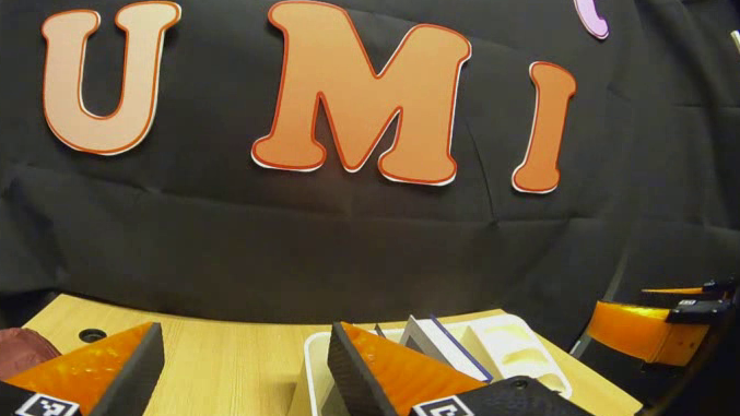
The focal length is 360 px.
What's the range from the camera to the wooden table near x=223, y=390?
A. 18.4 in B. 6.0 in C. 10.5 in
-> A
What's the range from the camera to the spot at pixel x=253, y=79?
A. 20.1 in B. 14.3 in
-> A
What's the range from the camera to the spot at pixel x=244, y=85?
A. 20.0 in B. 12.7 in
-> A
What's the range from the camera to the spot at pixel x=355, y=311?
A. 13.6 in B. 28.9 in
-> B
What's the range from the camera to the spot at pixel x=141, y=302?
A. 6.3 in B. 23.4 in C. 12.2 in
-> B
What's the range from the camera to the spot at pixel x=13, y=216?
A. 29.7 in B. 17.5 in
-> B
